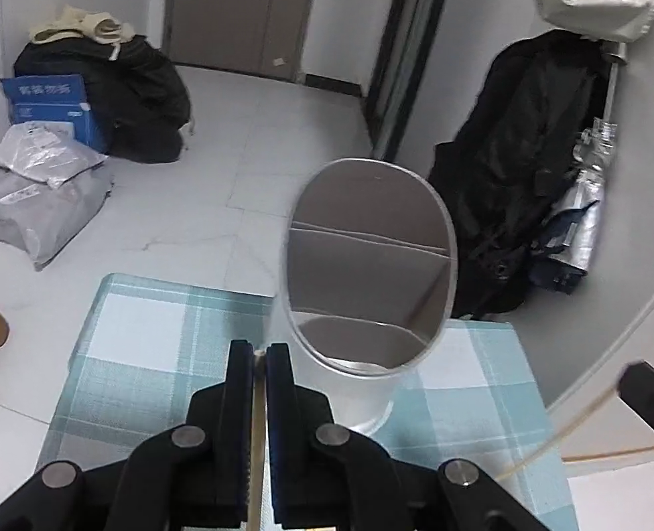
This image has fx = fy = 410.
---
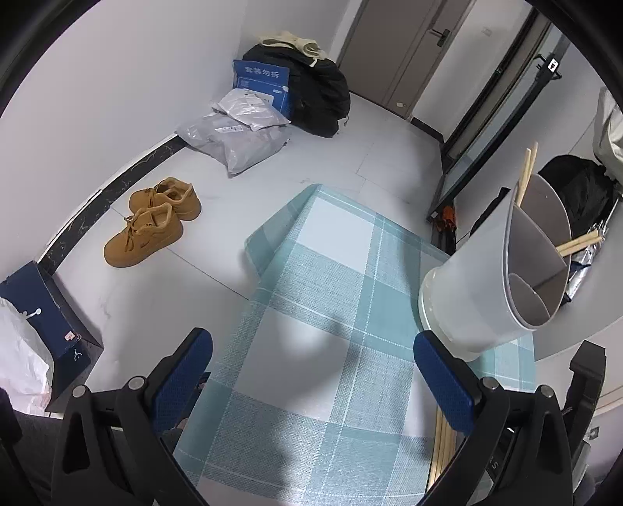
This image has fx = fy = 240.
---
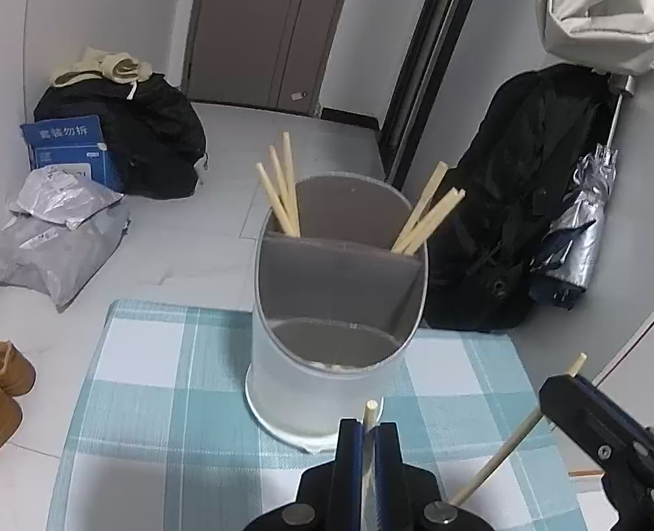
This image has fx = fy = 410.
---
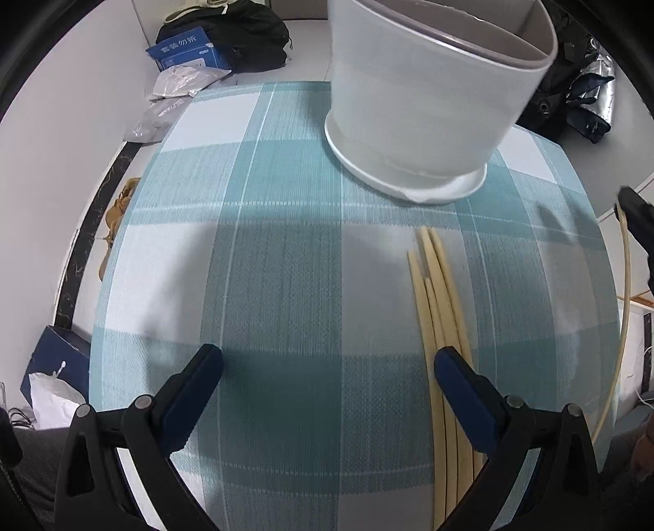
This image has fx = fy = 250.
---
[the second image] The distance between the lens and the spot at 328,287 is 0.215 meters.
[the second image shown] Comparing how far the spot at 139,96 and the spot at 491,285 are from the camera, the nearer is the spot at 491,285.
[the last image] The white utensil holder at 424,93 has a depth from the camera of 0.073 meters.
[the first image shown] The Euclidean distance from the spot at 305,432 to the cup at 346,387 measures 0.170 meters.
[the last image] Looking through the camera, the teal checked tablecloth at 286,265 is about 0.129 meters away.
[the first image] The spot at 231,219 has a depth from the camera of 1.181 meters.
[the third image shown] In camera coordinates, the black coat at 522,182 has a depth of 0.463 meters.
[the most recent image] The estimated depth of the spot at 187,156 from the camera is 0.154 meters.
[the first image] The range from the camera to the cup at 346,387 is 0.240 meters.
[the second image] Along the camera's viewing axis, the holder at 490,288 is 0.144 meters out.
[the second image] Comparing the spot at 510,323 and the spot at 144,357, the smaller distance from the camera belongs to the spot at 510,323.
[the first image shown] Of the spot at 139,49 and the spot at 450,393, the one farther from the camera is the spot at 139,49.
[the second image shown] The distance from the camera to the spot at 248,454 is 0.124 meters.
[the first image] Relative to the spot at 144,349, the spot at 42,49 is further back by 0.562 meters.
